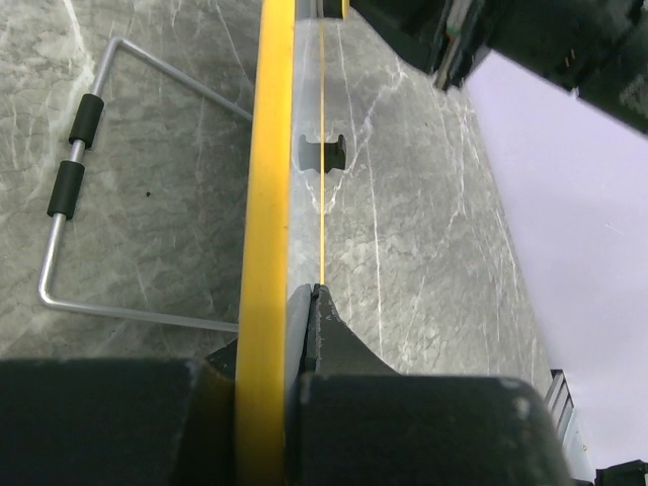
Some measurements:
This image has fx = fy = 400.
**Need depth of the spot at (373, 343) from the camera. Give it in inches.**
13.0

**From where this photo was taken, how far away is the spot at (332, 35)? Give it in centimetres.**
39.2

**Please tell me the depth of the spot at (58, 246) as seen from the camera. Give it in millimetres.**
178

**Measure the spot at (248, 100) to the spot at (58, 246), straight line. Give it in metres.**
0.165

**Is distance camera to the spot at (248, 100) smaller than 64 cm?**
yes

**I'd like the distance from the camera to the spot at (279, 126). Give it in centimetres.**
8.0

